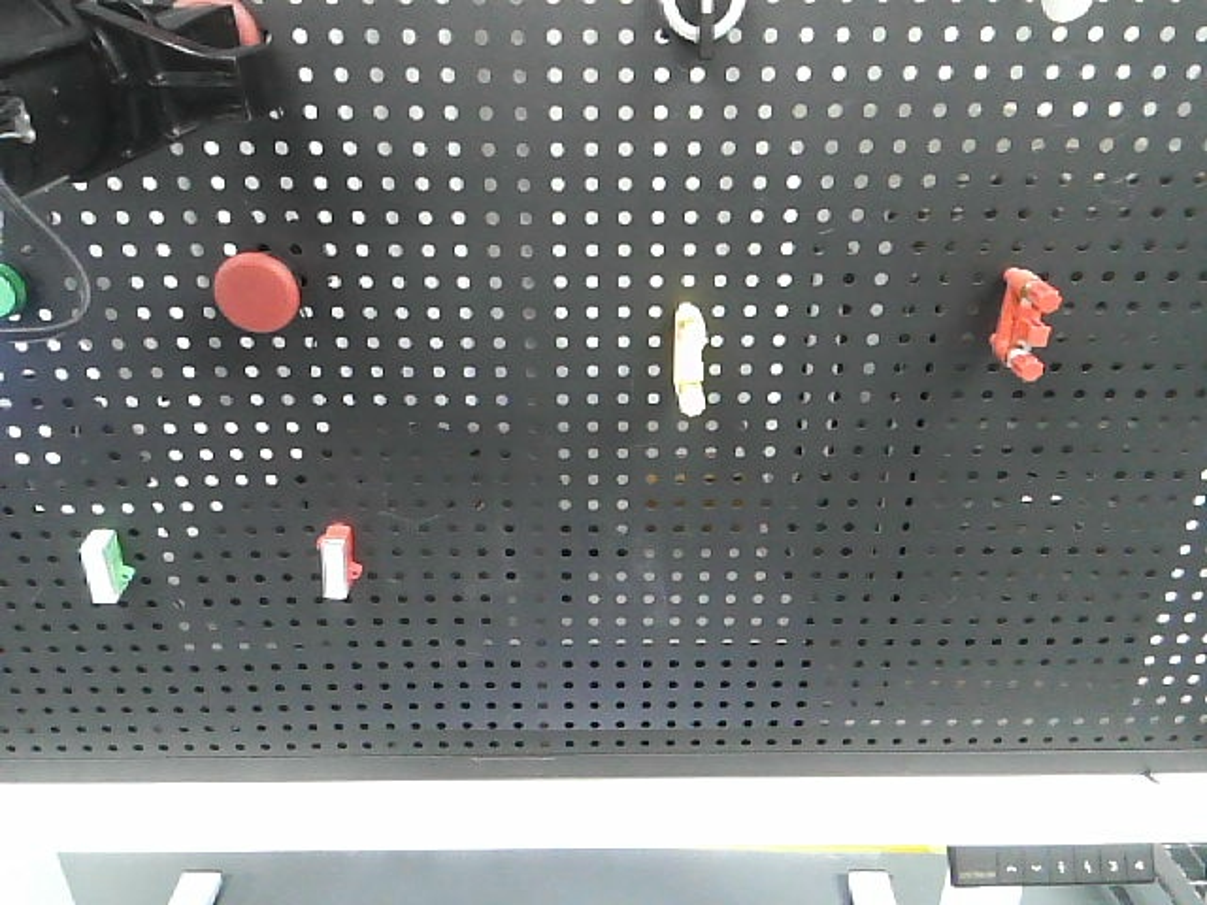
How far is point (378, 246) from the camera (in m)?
0.445
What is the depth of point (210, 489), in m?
0.508
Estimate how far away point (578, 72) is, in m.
0.413
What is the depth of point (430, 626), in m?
0.547
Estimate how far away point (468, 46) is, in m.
0.407
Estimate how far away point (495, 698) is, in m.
0.571
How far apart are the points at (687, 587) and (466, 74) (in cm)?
29.4
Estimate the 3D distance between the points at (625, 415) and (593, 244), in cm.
9.3
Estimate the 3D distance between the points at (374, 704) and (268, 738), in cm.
7.5
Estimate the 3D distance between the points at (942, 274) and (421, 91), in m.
0.263
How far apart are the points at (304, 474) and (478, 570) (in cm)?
10.9
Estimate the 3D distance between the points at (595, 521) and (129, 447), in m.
0.250
